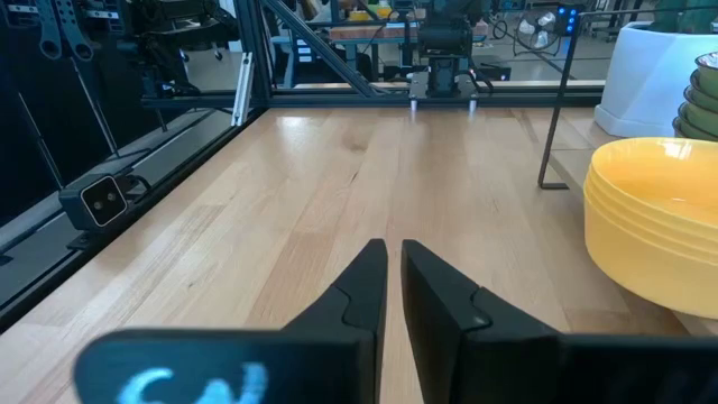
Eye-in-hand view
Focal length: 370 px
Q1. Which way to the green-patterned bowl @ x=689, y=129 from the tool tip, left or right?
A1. right

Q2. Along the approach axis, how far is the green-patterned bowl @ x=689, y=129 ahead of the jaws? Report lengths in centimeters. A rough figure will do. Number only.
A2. 21

